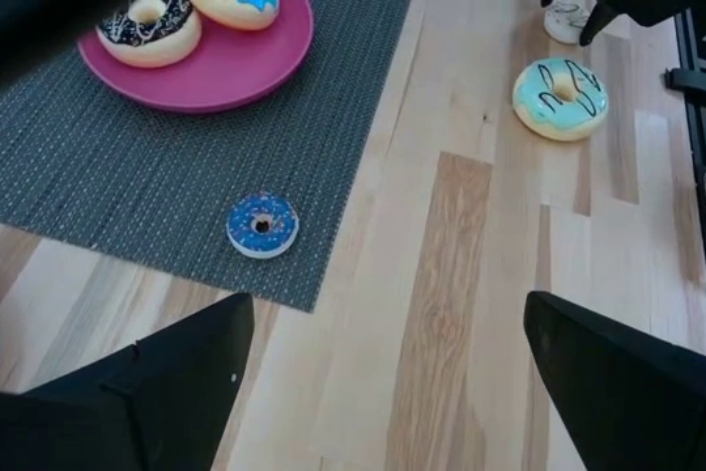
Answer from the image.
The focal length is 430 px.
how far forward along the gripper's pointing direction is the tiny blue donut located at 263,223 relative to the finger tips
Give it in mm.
196

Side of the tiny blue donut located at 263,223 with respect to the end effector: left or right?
left

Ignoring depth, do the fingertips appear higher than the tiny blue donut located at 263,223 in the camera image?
no

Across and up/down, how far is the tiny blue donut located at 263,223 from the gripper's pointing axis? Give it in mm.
77 to the left / 38 down

